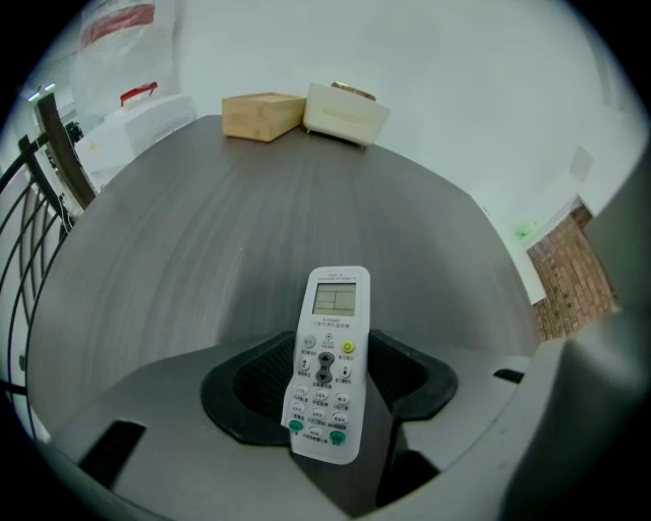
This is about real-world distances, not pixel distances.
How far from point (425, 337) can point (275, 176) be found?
0.902 feet

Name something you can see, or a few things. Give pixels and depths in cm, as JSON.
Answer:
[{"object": "white slab-shaped remote control", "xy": [328, 355], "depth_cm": 8.5}]

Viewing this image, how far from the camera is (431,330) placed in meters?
0.136

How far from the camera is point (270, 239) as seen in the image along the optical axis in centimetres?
14.4

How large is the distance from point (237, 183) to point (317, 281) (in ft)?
0.572

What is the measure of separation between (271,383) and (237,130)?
401mm

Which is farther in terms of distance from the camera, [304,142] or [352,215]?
[304,142]

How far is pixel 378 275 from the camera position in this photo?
0.510ft

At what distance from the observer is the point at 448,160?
47.5 centimetres

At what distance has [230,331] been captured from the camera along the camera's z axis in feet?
0.307

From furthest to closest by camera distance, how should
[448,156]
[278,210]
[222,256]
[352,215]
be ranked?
[448,156] > [352,215] > [278,210] > [222,256]

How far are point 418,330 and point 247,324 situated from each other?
6.10 inches

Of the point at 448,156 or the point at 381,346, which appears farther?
the point at 448,156

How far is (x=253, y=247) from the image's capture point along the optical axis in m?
0.134

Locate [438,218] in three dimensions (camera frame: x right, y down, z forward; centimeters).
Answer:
(23.9, -8.4, 28.2)

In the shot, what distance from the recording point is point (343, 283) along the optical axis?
104mm

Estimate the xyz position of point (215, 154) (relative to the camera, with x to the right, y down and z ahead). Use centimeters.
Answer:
(-19.8, -18.2, 20.4)

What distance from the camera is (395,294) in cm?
14.8
